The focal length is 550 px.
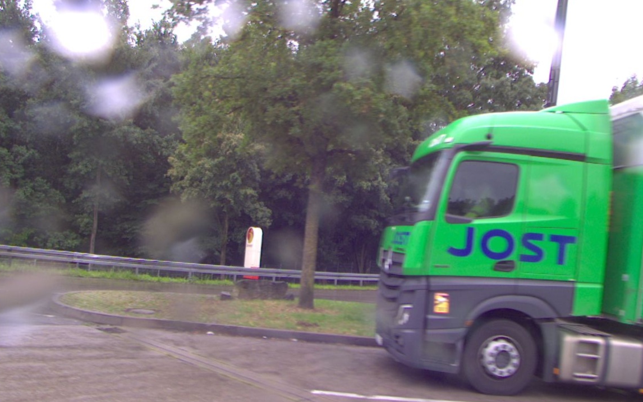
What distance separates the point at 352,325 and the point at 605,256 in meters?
4.95

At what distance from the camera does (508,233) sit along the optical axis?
23.3 feet

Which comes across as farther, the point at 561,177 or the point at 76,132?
the point at 76,132

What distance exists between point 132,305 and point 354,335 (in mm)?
4517

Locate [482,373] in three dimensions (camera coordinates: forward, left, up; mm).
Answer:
(7021, -2110, -2165)

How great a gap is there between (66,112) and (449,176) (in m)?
27.4

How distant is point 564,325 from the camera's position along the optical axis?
25.1ft

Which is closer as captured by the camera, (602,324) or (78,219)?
(602,324)

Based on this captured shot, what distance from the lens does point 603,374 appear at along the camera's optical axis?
23.2 ft

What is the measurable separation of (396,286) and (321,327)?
299cm

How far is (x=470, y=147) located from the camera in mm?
7132

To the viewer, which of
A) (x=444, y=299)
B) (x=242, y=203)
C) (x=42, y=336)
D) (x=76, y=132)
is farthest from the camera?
(x=76, y=132)

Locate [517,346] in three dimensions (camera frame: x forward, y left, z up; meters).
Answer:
(7.10, -2.57, -1.83)

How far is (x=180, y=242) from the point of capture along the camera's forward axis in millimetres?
31400

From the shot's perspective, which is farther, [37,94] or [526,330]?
[37,94]

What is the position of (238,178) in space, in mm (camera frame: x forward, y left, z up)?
(25465, 3786, 928)

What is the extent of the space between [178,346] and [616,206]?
6.63m

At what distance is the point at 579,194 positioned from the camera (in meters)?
7.20

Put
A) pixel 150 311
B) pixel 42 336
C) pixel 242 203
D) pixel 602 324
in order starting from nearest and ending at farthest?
pixel 42 336 → pixel 602 324 → pixel 150 311 → pixel 242 203

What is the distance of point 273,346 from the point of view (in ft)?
29.5

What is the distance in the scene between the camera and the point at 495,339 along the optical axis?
7.08m

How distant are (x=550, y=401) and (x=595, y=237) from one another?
2.13 metres

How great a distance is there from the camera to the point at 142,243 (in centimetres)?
3275
